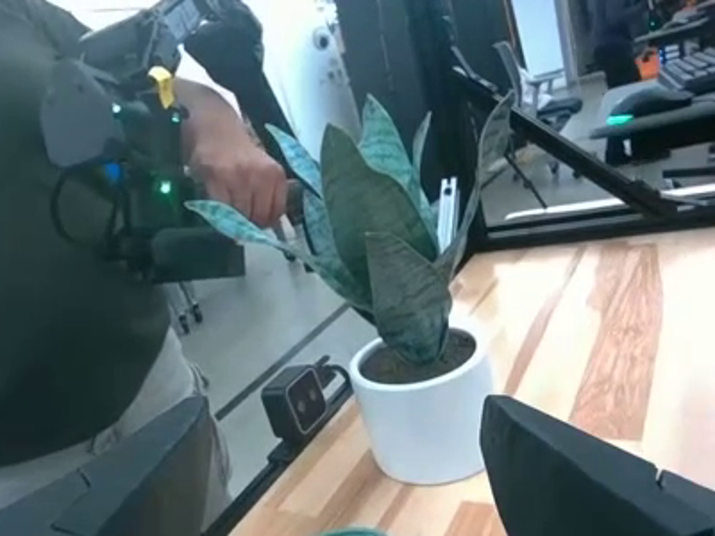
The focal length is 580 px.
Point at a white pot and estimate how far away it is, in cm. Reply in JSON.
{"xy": [420, 415], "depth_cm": 36.0}
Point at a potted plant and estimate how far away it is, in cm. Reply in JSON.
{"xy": [381, 254], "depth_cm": 31.7}
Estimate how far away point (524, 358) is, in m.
0.500
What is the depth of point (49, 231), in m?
0.446
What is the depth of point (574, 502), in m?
0.076
